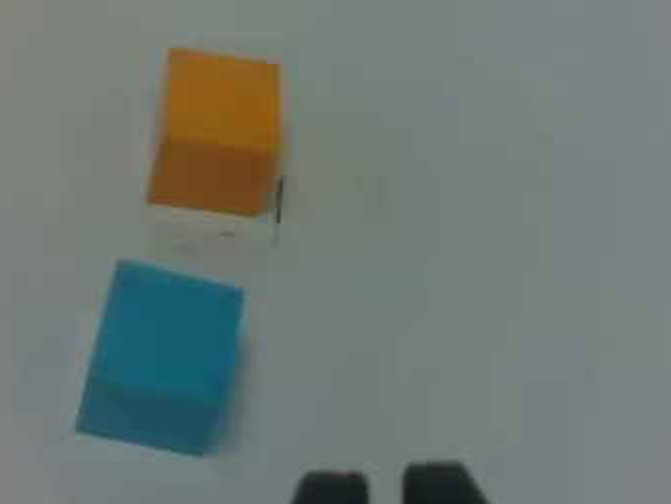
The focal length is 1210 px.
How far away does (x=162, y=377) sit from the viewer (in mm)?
354

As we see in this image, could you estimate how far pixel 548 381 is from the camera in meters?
0.441

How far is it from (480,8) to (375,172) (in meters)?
0.120

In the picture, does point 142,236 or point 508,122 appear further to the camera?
point 508,122

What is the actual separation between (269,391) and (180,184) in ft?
0.260

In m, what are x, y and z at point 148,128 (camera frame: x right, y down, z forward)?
(-0.070, -0.046, 0.454)

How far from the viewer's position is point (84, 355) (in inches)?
15.48

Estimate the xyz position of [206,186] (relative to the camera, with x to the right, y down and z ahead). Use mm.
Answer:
(-45, -23, 424)

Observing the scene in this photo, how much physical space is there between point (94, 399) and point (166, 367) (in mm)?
24

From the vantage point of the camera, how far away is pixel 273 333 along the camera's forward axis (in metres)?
0.419

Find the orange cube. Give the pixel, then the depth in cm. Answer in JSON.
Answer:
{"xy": [218, 124], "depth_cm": 40.7}

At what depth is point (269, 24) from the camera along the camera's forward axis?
505mm

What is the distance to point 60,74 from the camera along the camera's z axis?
1.500ft

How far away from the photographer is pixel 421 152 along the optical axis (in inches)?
19.22

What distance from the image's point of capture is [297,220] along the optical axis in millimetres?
450

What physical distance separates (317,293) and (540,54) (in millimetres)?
180

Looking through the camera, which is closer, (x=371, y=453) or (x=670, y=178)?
(x=371, y=453)
